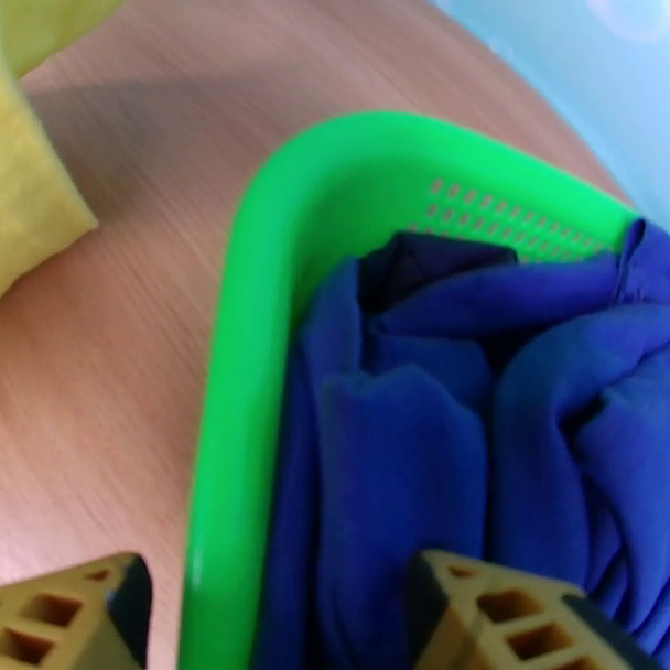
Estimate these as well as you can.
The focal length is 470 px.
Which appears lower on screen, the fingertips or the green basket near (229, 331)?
The fingertips are lower in the shot.
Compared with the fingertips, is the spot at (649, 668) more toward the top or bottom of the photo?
The spot at (649, 668) is closer to the bottom edge than the fingertips.
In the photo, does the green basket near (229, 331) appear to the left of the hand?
yes
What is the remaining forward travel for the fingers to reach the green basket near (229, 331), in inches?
Looking down the gripper's axis, the fingertips are behind the green basket near (229, 331) by 1.5 inches.
